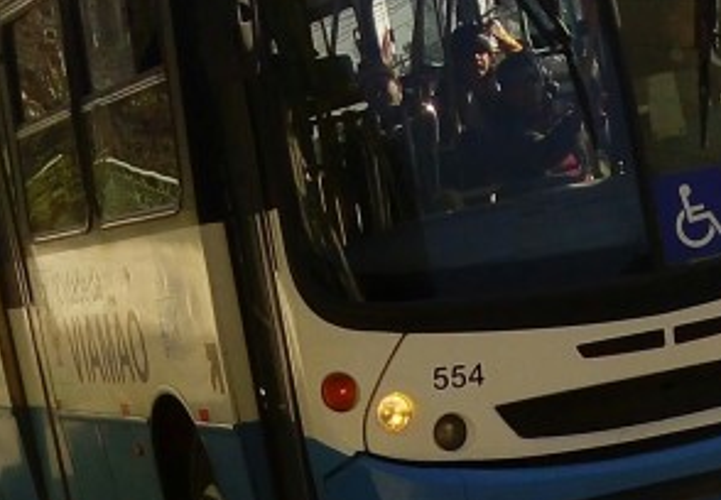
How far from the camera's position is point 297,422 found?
7114 mm

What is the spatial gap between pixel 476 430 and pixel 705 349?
0.83m

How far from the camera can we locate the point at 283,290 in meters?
6.99

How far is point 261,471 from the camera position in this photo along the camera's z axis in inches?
297

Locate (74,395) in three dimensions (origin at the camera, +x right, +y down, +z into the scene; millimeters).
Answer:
(-1383, 705, 9931)

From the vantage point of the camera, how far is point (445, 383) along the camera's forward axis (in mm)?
6754

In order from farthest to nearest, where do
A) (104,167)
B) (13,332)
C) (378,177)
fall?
(13,332) → (104,167) → (378,177)

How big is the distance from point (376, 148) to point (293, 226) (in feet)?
1.28

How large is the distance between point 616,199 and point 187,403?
2169 mm

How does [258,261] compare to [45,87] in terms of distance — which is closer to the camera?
[258,261]

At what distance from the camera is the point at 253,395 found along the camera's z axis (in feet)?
24.6

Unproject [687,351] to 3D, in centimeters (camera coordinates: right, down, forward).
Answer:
(111, 34, 687)

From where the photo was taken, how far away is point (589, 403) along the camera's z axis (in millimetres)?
6836

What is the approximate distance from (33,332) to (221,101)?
350 cm

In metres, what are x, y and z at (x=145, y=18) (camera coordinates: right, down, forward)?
(-0.83, -0.90, 7.92)

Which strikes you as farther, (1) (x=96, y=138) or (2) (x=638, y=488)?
(1) (x=96, y=138)

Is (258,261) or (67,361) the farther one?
(67,361)

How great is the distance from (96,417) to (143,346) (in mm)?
1138

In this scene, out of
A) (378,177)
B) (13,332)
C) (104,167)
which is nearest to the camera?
(378,177)

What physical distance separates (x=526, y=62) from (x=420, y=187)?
1.82ft

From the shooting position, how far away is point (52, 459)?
10.7 m

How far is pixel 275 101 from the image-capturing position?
6.92 metres

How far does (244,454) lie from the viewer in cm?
762
